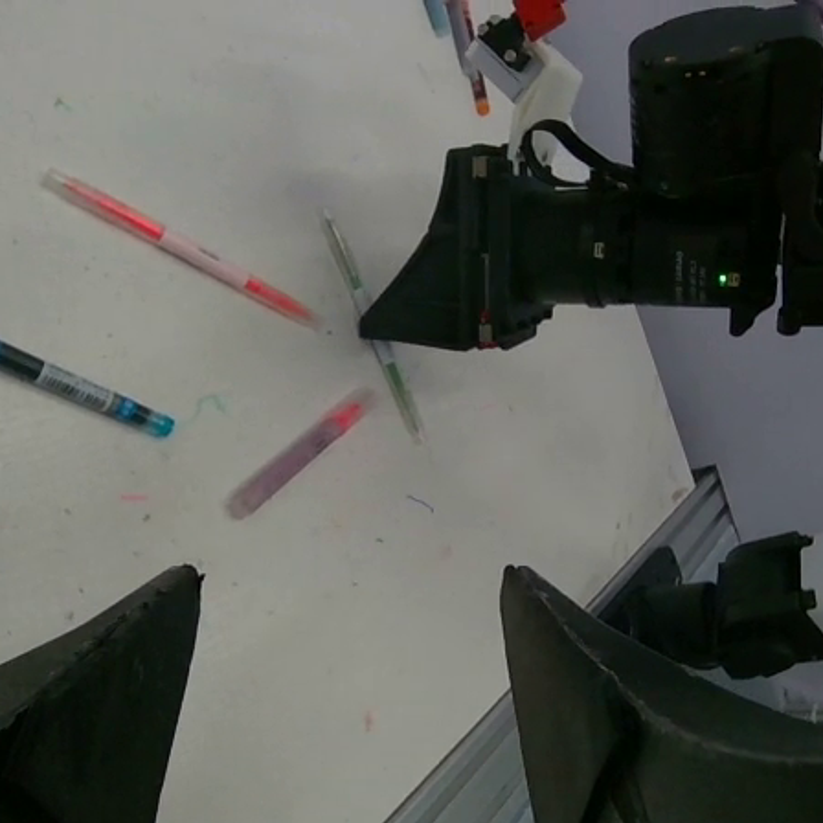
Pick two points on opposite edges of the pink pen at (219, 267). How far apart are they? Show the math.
Physical size: about 15.0 cm
Opposite edges: (45, 174), (318, 321)
Apparent size = sqrt((318 - 45)^2 + (321 - 174)^2) = 310 px
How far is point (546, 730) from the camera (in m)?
0.107
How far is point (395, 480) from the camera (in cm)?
42.2
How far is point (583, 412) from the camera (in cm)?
61.7
